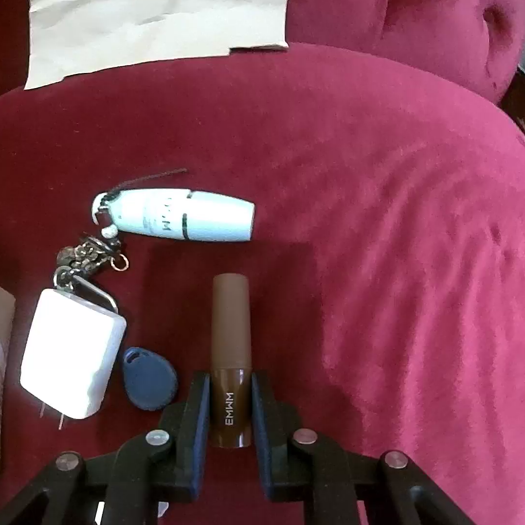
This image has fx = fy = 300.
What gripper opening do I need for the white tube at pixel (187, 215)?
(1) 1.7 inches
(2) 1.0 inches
(2)
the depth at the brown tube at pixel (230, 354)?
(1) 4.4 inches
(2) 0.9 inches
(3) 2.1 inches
(1)
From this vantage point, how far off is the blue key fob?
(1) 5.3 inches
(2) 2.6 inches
(1)
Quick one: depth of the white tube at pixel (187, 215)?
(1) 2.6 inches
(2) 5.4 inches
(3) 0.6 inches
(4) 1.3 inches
(2)
